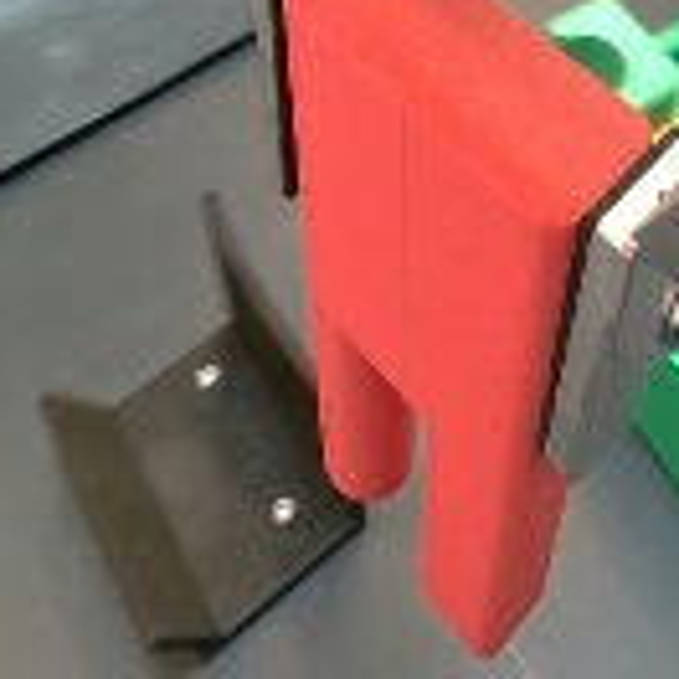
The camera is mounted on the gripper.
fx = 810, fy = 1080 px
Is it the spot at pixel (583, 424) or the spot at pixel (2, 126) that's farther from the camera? spot at pixel (2, 126)
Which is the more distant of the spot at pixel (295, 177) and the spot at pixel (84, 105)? spot at pixel (84, 105)
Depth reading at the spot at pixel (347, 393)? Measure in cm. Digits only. 18.9
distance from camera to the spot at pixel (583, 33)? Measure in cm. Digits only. 38.5
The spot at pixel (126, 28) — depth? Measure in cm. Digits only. 54.3
